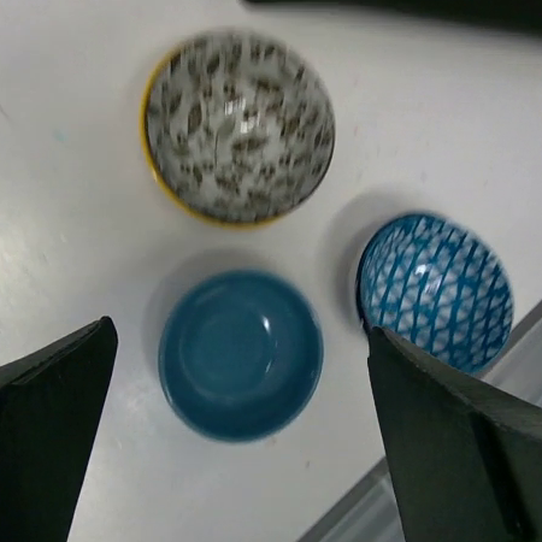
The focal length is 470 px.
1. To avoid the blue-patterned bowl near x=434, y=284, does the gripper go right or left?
left
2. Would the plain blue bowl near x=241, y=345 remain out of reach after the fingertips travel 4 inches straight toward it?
yes
